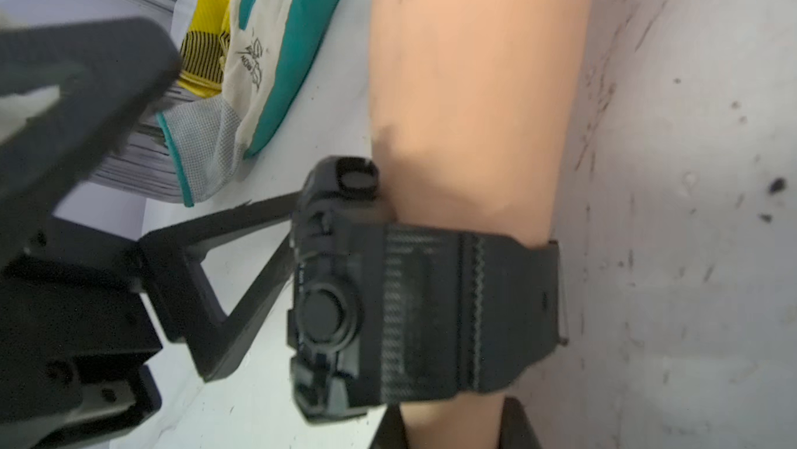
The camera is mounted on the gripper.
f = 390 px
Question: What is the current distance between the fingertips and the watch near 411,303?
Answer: Estimated at 0.045 metres.

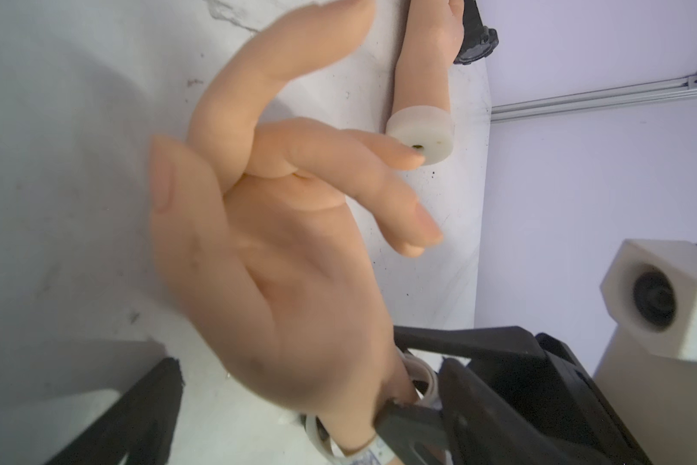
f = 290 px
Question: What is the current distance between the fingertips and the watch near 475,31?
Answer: Estimated at 0.407 metres.

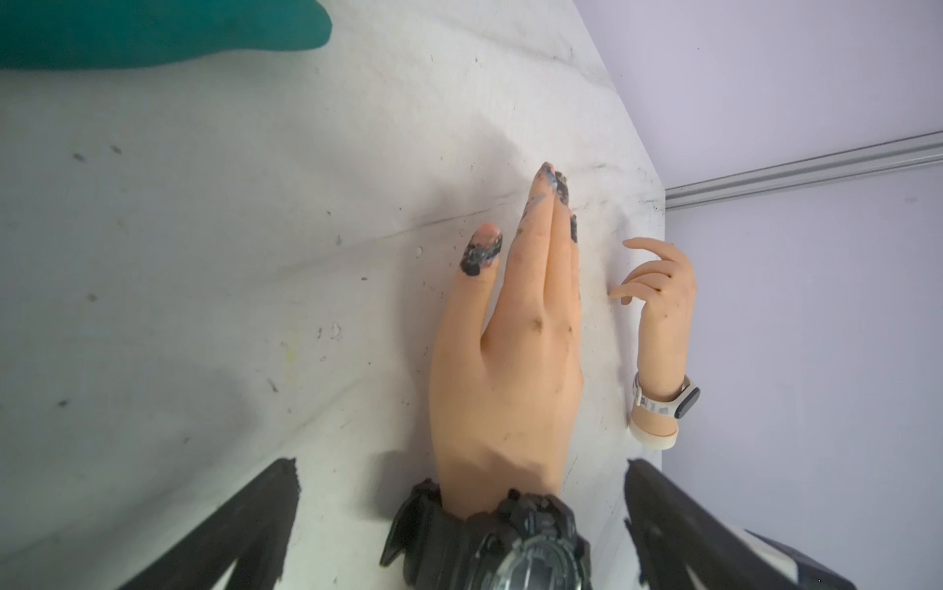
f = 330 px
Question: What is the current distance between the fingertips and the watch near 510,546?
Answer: Estimated at 0.042 metres.

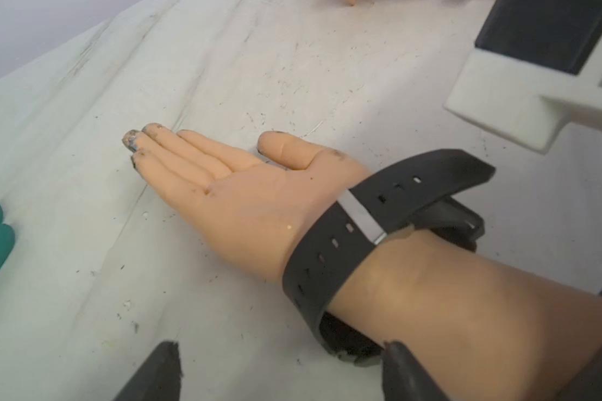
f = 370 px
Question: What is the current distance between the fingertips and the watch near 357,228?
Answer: Estimated at 0.047 metres.

